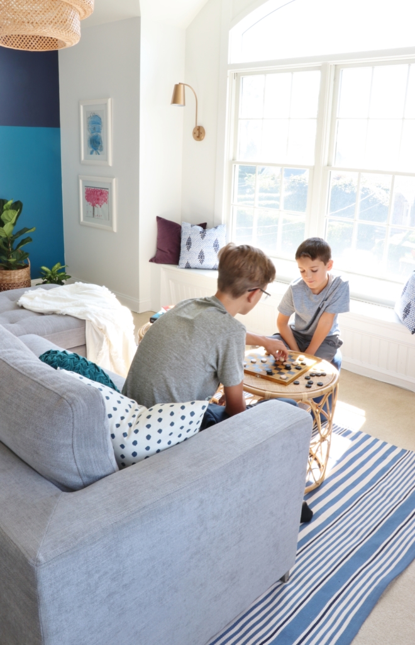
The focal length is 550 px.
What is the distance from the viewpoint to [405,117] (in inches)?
149

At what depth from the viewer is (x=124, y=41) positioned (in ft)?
15.6

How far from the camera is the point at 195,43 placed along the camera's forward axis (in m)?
4.85

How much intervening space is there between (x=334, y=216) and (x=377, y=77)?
3.31ft

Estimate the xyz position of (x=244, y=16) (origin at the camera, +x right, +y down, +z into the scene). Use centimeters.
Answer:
(30, -244, 439)

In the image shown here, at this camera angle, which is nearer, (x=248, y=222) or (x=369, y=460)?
(x=369, y=460)

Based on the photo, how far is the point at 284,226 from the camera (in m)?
4.65

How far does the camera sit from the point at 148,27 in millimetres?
4621

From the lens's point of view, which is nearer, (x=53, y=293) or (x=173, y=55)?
(x=53, y=293)

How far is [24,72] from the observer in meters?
5.39

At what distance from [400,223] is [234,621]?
2.99 m

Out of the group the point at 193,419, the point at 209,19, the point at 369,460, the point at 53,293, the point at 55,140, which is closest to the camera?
the point at 193,419

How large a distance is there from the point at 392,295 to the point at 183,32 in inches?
117

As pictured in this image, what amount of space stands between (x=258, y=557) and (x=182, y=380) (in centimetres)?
62

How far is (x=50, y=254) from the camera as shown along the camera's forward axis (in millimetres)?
6016

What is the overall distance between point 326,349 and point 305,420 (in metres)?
1.27

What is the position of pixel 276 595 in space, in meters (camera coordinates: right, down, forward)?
(0.25, 0.98, 1.97)

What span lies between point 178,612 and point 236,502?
13.0 inches

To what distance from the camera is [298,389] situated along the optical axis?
2.33 meters

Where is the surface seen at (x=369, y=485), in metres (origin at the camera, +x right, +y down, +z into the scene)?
(0.78, 0.79, 2.66)

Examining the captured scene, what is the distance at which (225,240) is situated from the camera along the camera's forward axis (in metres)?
5.01

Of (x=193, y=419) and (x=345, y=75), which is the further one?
(x=345, y=75)

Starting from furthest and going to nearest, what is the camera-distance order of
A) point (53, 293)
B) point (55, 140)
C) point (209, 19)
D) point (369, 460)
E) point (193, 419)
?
point (55, 140) > point (209, 19) > point (53, 293) > point (369, 460) > point (193, 419)
